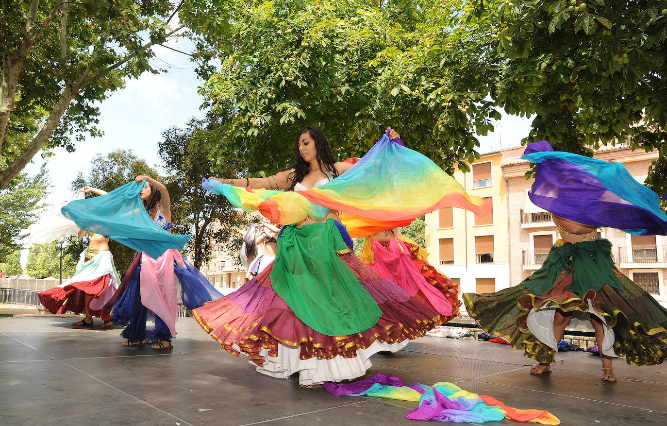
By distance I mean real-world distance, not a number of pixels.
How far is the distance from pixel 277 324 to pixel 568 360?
366cm

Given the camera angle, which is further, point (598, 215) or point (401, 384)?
point (598, 215)

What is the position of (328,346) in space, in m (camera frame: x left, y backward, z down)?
(0.03, -3.10, 0.91)

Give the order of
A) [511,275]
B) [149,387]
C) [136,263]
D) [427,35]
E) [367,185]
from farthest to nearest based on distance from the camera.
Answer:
[511,275] → [427,35] → [136,263] → [367,185] → [149,387]

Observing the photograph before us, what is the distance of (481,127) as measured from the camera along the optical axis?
6660mm

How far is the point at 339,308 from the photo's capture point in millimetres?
3258

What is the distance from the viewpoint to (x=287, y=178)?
441cm

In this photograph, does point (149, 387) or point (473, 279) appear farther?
point (473, 279)

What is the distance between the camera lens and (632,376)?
4125 millimetres

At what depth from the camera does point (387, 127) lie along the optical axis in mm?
8234

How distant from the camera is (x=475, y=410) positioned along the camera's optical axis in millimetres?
2629

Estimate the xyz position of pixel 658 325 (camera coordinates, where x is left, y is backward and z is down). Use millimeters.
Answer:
(-2689, -3770, 932)

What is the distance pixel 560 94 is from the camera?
20.6 ft

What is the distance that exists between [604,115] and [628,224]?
3036 millimetres

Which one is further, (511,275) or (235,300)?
(511,275)

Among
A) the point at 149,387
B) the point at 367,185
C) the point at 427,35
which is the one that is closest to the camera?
the point at 149,387

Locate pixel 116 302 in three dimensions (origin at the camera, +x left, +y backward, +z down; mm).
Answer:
(2494, -5230, 1031)

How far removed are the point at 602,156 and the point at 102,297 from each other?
23.3m

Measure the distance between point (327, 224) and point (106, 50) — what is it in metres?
8.27

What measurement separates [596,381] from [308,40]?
670 cm

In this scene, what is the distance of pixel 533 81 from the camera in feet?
18.6

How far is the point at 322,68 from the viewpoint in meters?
8.22

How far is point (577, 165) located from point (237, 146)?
20.7 ft
